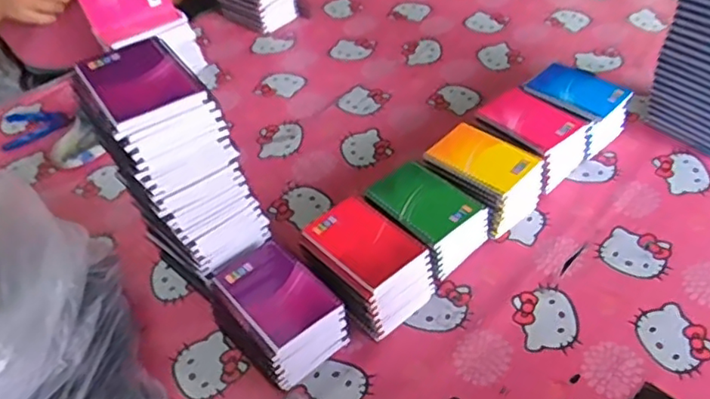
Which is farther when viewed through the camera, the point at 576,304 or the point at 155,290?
the point at 155,290

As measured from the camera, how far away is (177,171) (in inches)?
24.52

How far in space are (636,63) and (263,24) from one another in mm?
717

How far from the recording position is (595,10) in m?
1.20

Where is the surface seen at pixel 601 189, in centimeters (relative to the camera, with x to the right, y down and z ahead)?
(35.1, -1.4, 82.6)

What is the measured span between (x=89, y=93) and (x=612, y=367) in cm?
60.3

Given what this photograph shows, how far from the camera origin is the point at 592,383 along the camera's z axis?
0.62 metres

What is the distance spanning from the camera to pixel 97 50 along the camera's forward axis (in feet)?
4.00

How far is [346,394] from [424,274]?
16.1 centimetres

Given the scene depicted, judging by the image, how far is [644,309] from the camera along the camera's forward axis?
2.219 ft

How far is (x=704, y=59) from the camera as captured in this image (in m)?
0.81

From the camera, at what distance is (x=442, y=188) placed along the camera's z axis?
77.0cm

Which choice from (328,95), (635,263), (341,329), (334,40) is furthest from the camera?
(334,40)

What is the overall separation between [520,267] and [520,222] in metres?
0.08

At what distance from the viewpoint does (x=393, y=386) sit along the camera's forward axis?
2.159 ft

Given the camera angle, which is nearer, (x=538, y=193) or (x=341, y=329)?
(x=341, y=329)

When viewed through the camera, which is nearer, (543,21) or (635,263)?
(635,263)

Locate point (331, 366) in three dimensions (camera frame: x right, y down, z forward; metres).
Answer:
(-0.025, 0.189, 0.689)

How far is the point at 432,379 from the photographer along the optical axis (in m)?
0.66

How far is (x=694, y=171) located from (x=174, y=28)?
90.6 cm

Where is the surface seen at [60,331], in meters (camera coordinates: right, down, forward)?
(-0.275, 0.127, 0.620)

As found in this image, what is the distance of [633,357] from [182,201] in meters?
0.51

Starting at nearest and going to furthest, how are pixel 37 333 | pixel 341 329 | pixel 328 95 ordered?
pixel 37 333, pixel 341 329, pixel 328 95
